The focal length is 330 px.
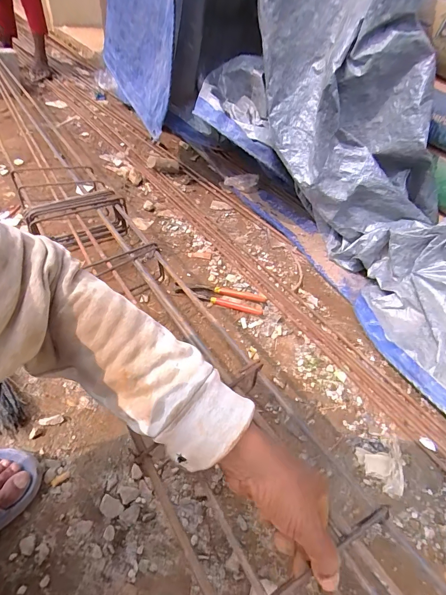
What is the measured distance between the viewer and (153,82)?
0.98 m

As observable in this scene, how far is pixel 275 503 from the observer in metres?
0.27

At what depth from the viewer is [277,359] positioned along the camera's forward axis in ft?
2.26

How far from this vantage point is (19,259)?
0.25 meters

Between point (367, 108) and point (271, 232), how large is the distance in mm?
396

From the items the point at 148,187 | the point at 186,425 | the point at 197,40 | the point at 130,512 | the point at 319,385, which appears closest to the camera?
the point at 186,425

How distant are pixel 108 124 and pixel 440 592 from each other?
179.4cm

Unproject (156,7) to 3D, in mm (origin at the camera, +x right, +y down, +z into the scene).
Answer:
(-174, -757, 866)

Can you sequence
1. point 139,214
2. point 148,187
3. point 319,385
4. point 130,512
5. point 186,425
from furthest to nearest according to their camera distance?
point 148,187 → point 139,214 → point 319,385 → point 130,512 → point 186,425

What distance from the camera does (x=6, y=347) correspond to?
0.23 m

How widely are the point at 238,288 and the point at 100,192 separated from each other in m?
0.40

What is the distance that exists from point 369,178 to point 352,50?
9.87 inches

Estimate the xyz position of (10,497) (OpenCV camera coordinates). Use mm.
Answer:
(-297, 279, 463)

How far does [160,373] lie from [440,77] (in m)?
0.83

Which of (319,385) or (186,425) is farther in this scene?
(319,385)

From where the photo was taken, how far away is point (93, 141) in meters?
1.39

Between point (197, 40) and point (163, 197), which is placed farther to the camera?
point (163, 197)

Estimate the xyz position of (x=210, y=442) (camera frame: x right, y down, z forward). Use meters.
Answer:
(-0.010, 0.121, 0.276)

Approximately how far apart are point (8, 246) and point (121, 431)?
418 mm

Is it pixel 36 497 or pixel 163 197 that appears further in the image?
pixel 163 197

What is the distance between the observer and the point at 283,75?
756 mm

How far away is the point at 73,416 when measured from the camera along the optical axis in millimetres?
580

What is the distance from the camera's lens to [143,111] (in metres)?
1.07
